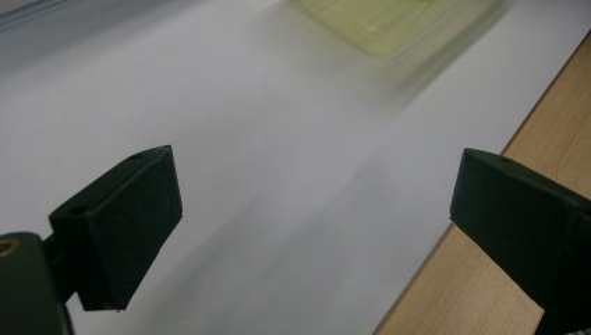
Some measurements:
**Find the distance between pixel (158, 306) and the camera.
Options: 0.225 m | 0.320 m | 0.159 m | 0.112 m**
0.112 m

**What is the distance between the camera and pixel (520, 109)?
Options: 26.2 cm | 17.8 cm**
17.8 cm

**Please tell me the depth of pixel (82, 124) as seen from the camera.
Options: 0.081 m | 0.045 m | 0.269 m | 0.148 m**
0.148 m

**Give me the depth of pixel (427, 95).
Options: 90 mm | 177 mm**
177 mm

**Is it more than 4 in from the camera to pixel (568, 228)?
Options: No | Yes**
No

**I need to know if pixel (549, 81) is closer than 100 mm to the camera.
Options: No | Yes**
No

